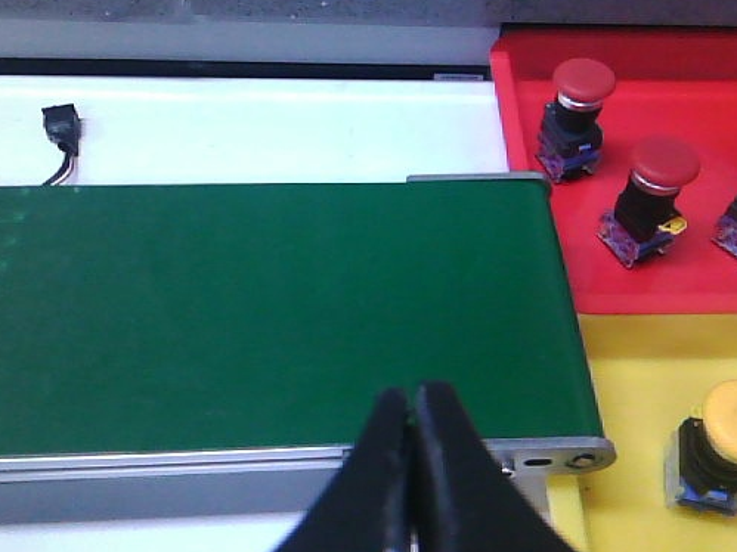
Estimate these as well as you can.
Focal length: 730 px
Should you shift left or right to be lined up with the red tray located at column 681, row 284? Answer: Right.
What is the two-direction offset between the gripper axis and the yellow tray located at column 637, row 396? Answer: Right by 11.6 centimeters, down by 14.2 centimeters.
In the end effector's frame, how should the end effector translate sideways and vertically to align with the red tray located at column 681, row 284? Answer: Right by 15.7 centimeters, down by 10.5 centimeters.
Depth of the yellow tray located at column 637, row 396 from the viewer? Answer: About 39.0 centimeters.
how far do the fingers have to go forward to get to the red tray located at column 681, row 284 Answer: About 30.4 centimeters.
